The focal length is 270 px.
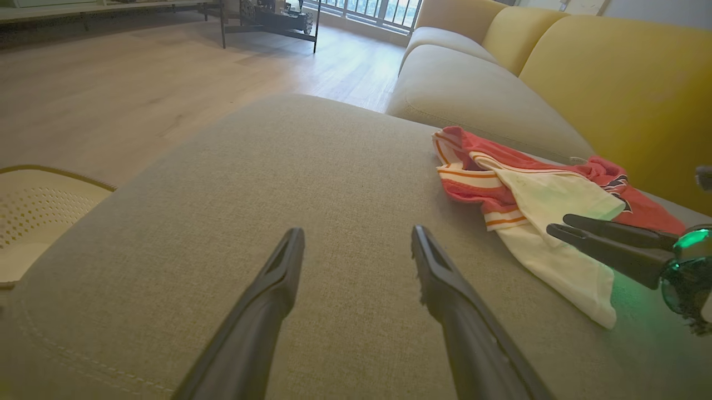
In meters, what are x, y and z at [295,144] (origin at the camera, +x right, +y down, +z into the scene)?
(-0.069, -0.057, 0.325)

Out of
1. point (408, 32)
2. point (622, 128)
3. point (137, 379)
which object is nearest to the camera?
point (137, 379)

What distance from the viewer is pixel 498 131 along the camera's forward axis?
0.653 m

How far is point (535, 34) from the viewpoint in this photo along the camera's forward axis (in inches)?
52.06

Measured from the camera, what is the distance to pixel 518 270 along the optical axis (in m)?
0.232

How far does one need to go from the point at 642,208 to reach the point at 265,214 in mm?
455

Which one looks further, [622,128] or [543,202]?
[622,128]

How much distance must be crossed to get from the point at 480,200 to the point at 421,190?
0.063 meters

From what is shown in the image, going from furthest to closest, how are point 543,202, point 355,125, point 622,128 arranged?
point 622,128, point 355,125, point 543,202

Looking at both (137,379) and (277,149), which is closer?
(137,379)

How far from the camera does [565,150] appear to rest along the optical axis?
25.79 inches

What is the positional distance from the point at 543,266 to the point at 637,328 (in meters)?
0.091

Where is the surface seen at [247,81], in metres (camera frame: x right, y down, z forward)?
(-0.538, -0.561, 1.374)

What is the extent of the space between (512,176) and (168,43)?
2016 millimetres

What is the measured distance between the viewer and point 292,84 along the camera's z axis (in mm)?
1477

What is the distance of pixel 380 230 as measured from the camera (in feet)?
0.779

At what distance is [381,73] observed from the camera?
197.7cm

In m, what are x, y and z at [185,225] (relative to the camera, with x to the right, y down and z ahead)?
(-0.131, 0.026, 0.210)

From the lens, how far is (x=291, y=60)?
5.854 ft

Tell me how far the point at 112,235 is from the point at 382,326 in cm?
20.9

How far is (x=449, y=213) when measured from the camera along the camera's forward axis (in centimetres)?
26.9

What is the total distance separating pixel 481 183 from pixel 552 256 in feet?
0.287
